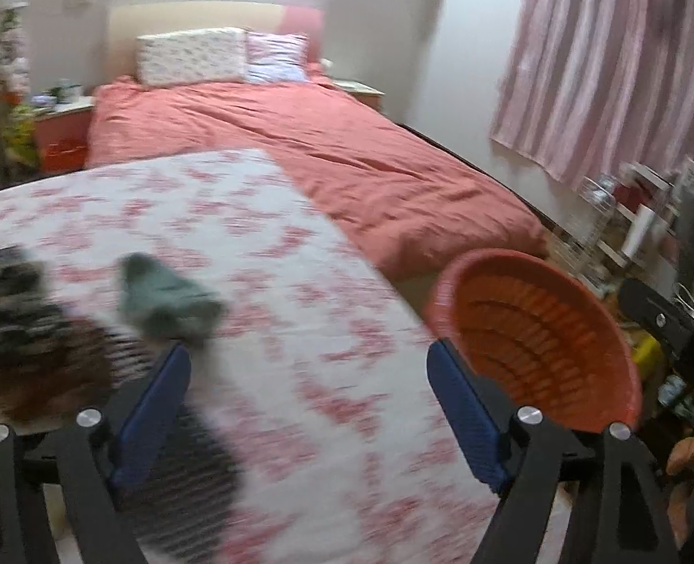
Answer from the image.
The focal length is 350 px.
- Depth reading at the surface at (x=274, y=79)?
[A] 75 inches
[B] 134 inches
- [A] 75 inches
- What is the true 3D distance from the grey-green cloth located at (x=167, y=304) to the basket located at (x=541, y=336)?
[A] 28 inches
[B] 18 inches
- [B] 18 inches
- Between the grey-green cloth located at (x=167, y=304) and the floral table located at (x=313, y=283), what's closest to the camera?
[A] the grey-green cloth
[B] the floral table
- [A] the grey-green cloth
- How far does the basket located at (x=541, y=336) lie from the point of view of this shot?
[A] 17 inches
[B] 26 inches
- [A] 17 inches
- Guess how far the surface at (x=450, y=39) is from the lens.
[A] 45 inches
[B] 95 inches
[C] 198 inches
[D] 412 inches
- [B] 95 inches
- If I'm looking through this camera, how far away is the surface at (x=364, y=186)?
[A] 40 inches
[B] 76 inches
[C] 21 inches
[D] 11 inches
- [A] 40 inches
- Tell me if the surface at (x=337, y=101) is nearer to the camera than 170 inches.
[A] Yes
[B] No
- [A] Yes
